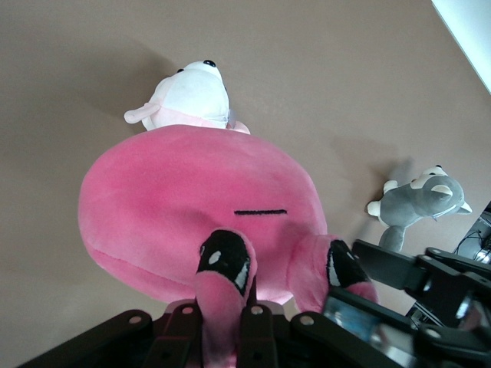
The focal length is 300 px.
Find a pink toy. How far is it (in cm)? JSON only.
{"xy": [182, 199], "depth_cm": 18.6}
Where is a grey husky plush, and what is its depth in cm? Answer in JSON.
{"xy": [433, 195], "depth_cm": 66.7}
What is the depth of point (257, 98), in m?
0.560
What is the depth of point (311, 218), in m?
0.192
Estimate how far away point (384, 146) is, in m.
0.739
